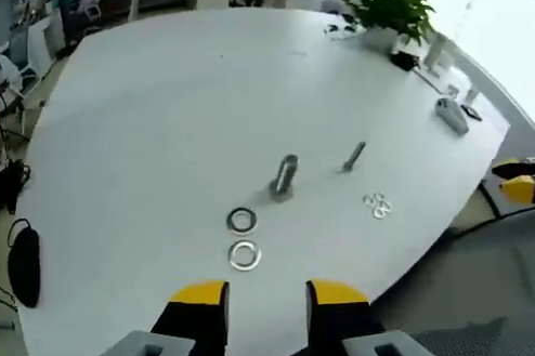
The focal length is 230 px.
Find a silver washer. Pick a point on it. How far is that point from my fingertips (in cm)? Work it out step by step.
Where the fingertips would meet: pixel (259, 269), depth ≈ 12.4 cm
Silver washer: pixel (243, 244), depth ≈ 25.6 cm
Ahead = object depth - fingertip depth = 25.6 - 12.4 = 13.2 cm
Right of the fingertips ≈ -2.2 cm
Down from the fingertips ≈ 2.1 cm
Straight-line distance = √(ahead² + right² + down²) = √(13.2² + (-2.2)² + 2.1²) = 13.5 cm
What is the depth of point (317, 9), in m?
2.75
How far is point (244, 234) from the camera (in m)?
0.26
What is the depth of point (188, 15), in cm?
75.8
